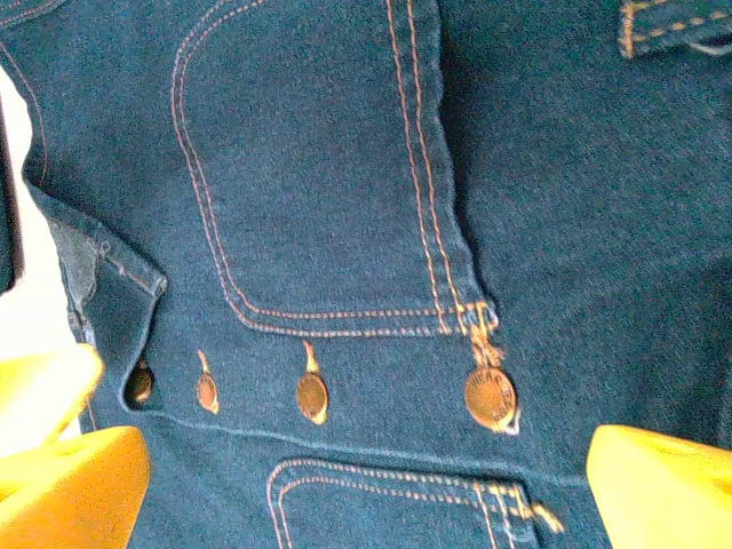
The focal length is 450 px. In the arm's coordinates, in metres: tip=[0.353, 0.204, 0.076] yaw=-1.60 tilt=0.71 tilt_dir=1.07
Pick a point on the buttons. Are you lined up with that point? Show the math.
Buttons: at (490, 398)
Where the gripper would land if lowered vertically: (472, 377)
Gap right in the image ≈ 0.006 m
Gap up in the image ≈ -0.005 m
Image right, in the arm's axes = (cos(yaw), sin(yaw)) = (cos(-1.60), sin(-1.60)) = (-0.029, -1.000)
Image up, in the arm's axes = (-sin(yaw), cos(yaw)) = (1.000, -0.029)
Move = gap right × image right + gap up × image up = 0.006 × (-0.029, -1.000) + (-0.005) × (1.000, -0.029) = (-0.005, -0.006) m
Goal = tip + move = (0.353, 0.204) + (-0.005, -0.006) = (0.348, 0.198) m
Length of the move = √((-0.005)² + (-0.006)²) = 0.008 m
Lined up (within 0.02 m)? 0.008 < 0.02, so yes
